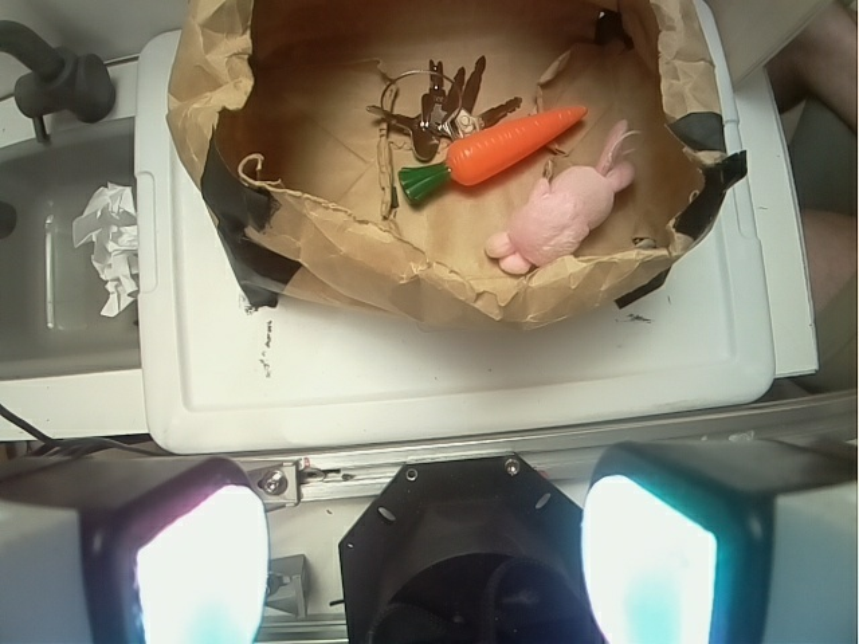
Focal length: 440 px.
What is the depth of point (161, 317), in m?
0.287
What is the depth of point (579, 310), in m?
0.175
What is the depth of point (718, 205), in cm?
16.7
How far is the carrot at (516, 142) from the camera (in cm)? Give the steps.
Physical span: about 12.7 cm
Endpoints: (402, 186), (583, 118)
Span in the image = sqrt((583 - 402)^2 + (186 - 118)^2) = 193 px
Distance from the camera = focal length * physical span / span in the image = 440 * 12.7 / 193 = 29.0 cm
